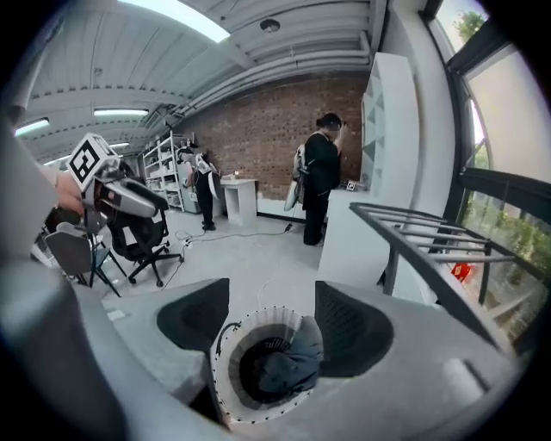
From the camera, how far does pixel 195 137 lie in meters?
2.58

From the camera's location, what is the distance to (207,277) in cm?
111.5

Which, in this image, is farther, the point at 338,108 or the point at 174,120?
the point at 174,120

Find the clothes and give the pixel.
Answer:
(288,363)

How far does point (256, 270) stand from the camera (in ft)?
4.06

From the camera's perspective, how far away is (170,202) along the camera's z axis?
284.1cm

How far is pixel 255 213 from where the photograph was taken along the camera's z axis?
2381 millimetres

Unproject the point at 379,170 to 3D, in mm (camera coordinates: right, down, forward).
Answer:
(774, -347, 759)

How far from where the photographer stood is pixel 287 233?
1.88m

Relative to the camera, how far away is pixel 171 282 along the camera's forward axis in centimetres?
100.9

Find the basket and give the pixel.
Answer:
(225, 380)

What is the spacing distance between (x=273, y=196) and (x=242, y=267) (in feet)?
4.58

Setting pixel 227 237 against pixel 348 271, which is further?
pixel 227 237

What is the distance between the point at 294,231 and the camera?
6.387 feet

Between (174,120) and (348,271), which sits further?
(174,120)

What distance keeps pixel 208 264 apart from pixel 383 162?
177.6 centimetres

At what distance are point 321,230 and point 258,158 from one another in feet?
5.13

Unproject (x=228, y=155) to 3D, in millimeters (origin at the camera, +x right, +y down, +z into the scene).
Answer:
(-874, -1239, 2367)

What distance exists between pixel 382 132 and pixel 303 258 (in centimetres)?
133.8
